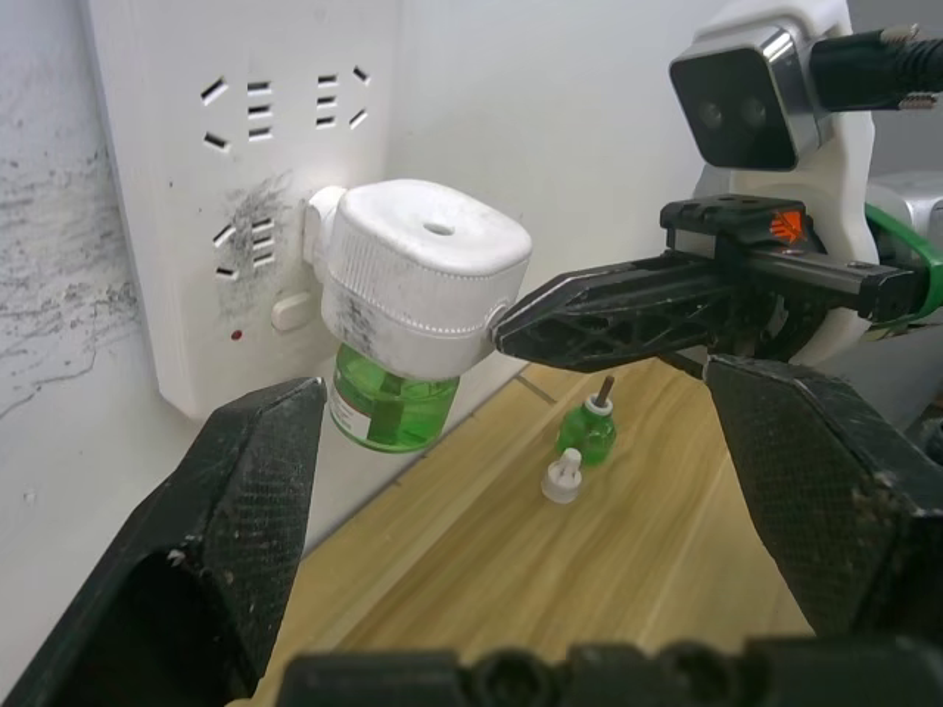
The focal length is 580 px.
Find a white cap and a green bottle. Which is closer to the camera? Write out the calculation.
White cap: pixel (560, 477), depth ≈ 44.2 cm
Green bottle: pixel (386, 411), depth ≈ 17.6 cm
Compare the depths: 17.6 < 44.2
Closer: green bottle
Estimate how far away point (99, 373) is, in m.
0.184
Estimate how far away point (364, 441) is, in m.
0.185
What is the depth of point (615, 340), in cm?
16.1
